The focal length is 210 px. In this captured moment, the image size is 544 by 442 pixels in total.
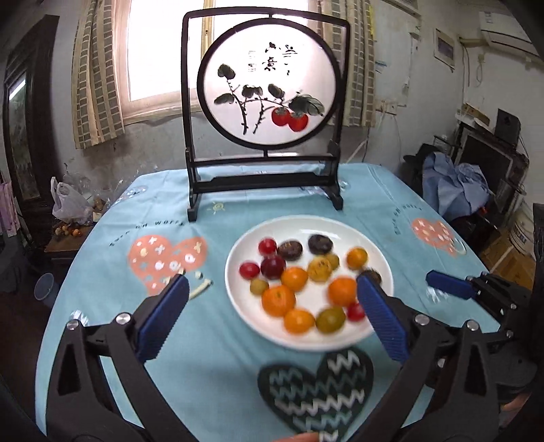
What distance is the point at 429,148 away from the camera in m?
0.93

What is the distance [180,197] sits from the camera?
1.680 feet

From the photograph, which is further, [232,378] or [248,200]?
[248,200]

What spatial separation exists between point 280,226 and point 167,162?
0.92 meters

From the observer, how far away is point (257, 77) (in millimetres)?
361

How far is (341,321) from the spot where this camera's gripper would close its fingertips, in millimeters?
157

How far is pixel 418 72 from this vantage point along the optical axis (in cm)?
85.3

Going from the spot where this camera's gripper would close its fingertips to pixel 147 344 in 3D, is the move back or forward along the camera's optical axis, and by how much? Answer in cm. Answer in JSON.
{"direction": "back", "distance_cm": 6.9}

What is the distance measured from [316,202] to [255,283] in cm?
29.2

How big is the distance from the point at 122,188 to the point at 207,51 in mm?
1010

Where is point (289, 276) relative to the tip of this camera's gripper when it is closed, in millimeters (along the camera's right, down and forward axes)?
(25, 50, 151)

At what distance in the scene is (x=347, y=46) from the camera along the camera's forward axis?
0.32 meters

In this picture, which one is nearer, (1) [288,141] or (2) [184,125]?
(2) [184,125]

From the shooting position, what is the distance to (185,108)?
365 millimetres

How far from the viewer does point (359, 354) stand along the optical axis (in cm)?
21.3

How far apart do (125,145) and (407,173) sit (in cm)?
182.8

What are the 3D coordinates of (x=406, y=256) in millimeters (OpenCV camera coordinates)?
(264, 80, 342)

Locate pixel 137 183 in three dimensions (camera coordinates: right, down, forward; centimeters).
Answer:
(-42.8, -10.1, 56.0)

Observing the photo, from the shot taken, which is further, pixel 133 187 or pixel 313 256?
pixel 133 187

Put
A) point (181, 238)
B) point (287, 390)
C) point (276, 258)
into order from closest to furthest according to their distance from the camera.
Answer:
point (287, 390), point (276, 258), point (181, 238)

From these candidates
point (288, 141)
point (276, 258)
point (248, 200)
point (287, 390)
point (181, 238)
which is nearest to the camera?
point (287, 390)

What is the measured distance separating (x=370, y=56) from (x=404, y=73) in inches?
15.64

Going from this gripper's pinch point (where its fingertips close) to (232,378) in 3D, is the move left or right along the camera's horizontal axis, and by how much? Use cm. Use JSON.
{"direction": "left", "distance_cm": 4.7}

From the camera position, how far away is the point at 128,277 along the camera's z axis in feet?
0.93

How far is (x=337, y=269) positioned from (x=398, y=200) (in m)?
0.32

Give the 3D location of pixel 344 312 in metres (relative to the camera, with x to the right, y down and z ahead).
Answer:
(0.100, 0.132, 0.251)

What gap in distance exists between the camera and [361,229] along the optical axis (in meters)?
0.42
